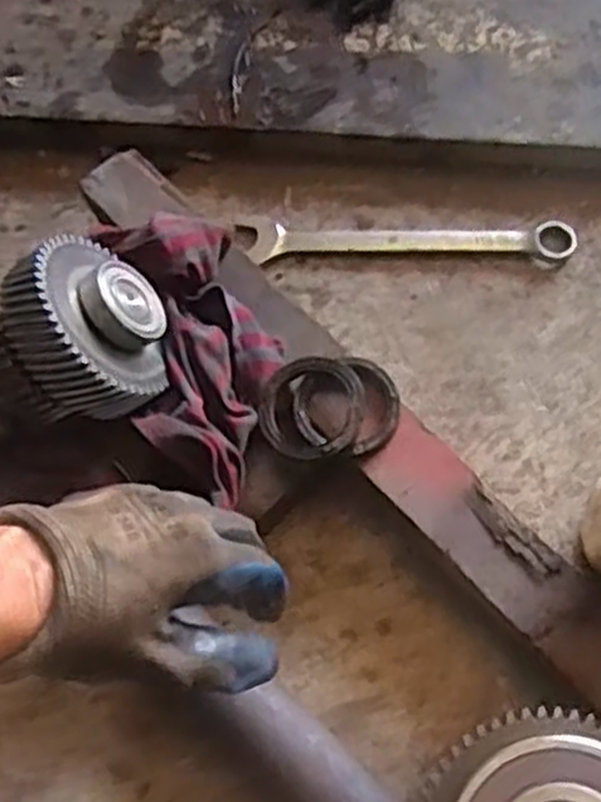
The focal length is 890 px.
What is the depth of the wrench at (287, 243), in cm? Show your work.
Opposite edges: (240, 236), (578, 236)
Physical span across the view ≈ 25.1 cm
Apparent span = 578 − 240 = 338 px
Distance = focal length × physical span / apparent span = 890 × 25.1 / 338 = 66.1 cm
